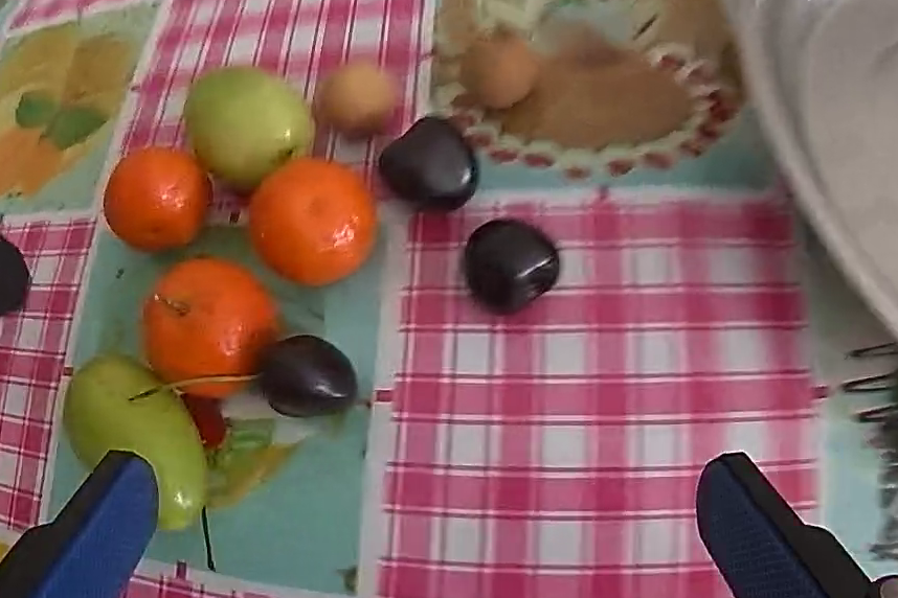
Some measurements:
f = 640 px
Operator: how wide would u say the dark cherry at x=509, y=256 is
Robot: Around 2.6 cm across.
Operator: How far apart are the dark cherry at x=509, y=256 and the green fruit at x=108, y=407 in real space, point to point?
Robot: It comes to 11.9 cm.
